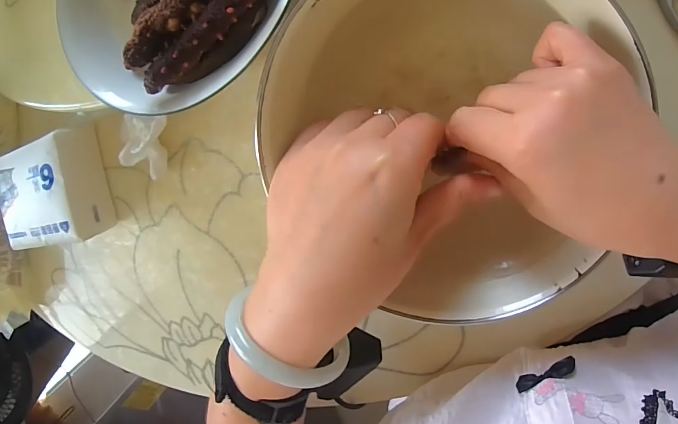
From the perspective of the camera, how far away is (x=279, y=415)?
0.236m

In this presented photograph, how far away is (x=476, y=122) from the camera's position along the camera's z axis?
181 mm

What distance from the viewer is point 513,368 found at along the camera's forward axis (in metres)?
0.260

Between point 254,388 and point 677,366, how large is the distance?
251 mm

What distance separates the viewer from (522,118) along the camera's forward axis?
0.525 ft

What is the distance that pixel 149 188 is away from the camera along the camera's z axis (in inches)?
13.24

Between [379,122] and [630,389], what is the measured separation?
204mm

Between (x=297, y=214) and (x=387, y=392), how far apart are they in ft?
0.761

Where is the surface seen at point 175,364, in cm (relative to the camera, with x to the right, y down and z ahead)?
(-16.9, 15.4, 38.9)

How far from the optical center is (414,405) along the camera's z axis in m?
0.284

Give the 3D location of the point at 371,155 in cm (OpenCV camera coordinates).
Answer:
(1.4, -2.4, 18.1)

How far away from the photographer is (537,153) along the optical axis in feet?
0.507

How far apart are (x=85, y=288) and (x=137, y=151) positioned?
0.199 metres

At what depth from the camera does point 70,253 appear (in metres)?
0.385

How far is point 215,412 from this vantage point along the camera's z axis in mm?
284

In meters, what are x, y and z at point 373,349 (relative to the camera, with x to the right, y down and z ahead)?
(0.021, 0.090, 0.268)
